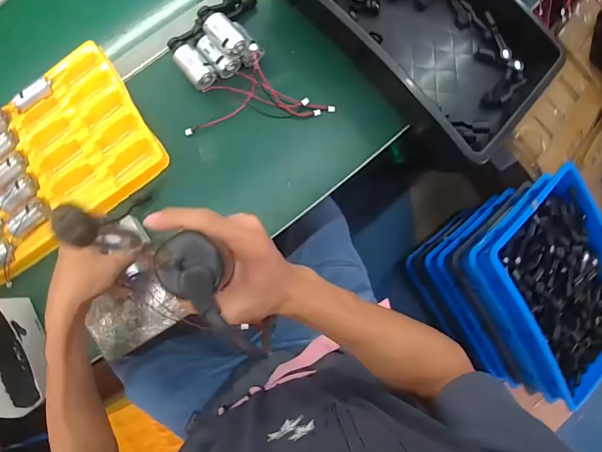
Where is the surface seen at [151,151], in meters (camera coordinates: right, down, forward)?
(-0.184, -0.091, 0.468)

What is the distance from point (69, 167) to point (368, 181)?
103.6cm

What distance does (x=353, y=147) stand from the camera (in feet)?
1.699

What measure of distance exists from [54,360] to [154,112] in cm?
34.0

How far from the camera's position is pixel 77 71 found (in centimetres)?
47.8

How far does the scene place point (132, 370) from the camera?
0.620m

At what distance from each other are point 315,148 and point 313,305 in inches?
9.88

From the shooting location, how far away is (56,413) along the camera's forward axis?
0.320 meters

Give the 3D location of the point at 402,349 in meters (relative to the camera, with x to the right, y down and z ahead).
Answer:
(0.094, 0.112, 0.345)

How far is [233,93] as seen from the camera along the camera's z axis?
503 mm

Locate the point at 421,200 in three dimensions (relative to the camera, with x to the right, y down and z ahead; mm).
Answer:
(399, -72, 1291)

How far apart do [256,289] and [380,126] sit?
0.324 m

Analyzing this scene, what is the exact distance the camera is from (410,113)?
0.507m

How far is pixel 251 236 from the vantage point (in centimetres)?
28.0

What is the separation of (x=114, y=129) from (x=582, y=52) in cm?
115.4

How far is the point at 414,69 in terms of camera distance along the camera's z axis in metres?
1.463

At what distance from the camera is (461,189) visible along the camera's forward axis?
46.10 inches
